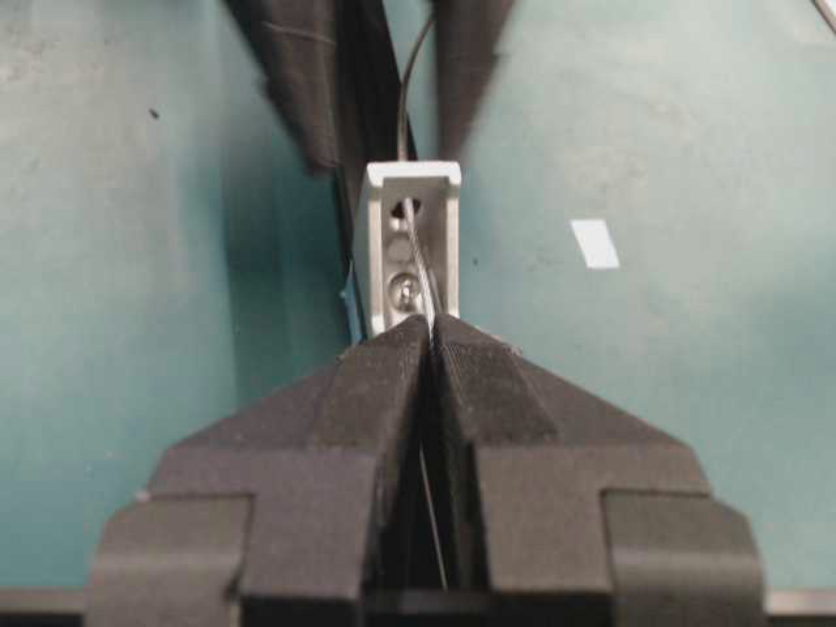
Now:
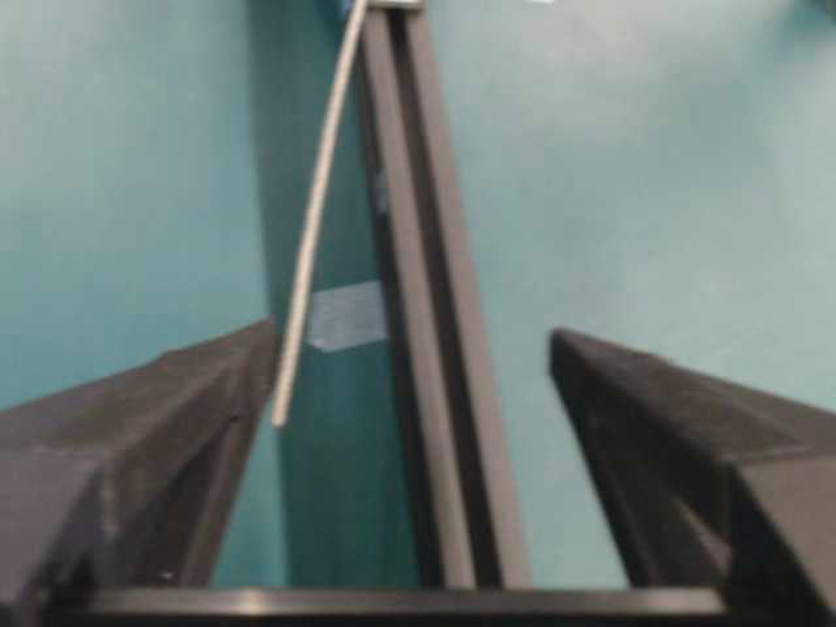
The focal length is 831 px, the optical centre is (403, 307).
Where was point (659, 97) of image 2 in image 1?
[773, 381]
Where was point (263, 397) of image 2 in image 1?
moved
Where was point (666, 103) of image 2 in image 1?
[784, 389]
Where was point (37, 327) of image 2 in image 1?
out of view
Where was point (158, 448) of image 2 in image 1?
on the gripper
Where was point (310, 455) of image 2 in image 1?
out of view
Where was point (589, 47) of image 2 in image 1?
[674, 322]
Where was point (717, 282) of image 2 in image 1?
out of view
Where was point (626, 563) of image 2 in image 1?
on the gripper
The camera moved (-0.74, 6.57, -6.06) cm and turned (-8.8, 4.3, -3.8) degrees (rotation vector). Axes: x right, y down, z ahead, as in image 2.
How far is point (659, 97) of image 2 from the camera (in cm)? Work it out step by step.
In image 1: (773, 381)
Lens distortion: small
Corrected for the turn = (773, 381) rotated by (8.8, -4.3, 3.8) degrees = (698, 274)
Parallax in y = 274 - 97 = 177 px
Pixels from centre = 274 - 307 = -33 px
Depth = (focal length * move down - pixels from centre * move ahead) / parallax = (831 * 6.57 - (-33) * (-6.06)) / 177 = (5459.67 - 199.98) / 177 = 5259.69 / 177 = 29.7 cm
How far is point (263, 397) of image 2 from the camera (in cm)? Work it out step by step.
In image 1: it moved, so can't triangulate
Depth ≈ 16.5 cm
